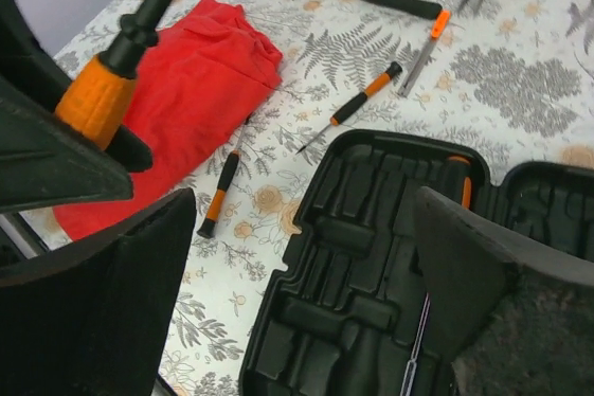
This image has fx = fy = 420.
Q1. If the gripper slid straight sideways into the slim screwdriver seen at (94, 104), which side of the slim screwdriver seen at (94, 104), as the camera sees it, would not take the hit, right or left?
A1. left

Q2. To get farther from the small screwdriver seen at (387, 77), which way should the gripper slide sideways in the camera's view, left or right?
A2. left

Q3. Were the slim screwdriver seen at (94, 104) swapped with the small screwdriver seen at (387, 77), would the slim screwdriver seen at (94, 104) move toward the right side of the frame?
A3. yes

